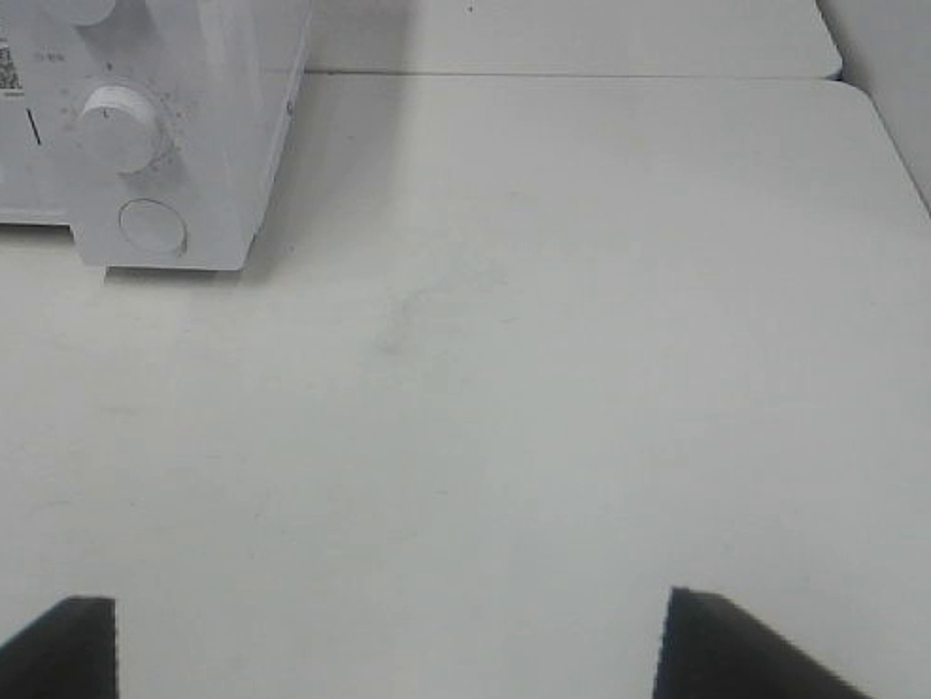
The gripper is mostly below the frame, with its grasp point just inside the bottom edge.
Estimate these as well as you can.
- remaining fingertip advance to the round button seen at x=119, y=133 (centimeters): 36.8
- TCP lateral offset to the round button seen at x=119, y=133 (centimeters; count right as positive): -11.9
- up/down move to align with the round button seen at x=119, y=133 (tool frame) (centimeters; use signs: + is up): +3.8
